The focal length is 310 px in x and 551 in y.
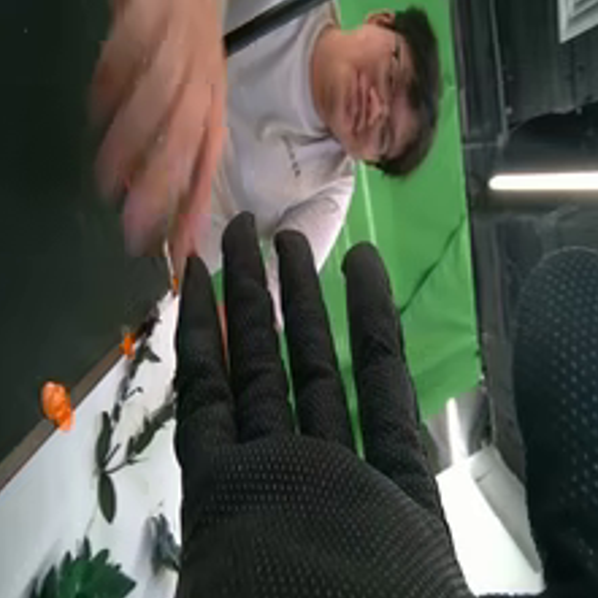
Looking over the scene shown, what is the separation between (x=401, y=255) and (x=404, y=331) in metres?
0.18

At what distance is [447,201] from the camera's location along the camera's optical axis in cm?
128.1

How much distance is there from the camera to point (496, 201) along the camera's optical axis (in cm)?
196.0

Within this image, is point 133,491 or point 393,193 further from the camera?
point 393,193

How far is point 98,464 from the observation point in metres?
0.20

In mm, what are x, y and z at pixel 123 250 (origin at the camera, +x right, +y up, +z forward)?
(-158, 25, 275)

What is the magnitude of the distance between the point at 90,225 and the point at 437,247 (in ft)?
4.26

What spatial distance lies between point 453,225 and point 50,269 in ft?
4.51

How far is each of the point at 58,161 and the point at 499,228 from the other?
2310 mm

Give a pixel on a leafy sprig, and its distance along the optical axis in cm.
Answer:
[106, 464], 20.6 cm

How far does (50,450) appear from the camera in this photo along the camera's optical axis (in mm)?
170

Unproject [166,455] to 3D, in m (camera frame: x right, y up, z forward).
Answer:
(-0.124, -0.083, 0.285)

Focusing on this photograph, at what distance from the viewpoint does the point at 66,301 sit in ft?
0.66

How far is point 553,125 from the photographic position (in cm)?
169.4

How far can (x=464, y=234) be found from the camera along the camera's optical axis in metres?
1.29

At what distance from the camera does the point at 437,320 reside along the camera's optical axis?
1314mm

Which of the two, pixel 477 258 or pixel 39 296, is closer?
pixel 39 296

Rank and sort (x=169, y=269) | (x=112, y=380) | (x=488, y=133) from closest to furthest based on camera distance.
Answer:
(x=112, y=380) < (x=169, y=269) < (x=488, y=133)
